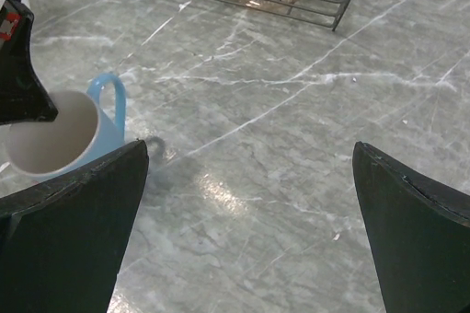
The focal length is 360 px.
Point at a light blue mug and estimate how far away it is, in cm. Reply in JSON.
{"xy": [44, 151], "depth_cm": 32.5}
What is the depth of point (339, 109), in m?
0.42
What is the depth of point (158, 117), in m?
0.43
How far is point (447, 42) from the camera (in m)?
0.46
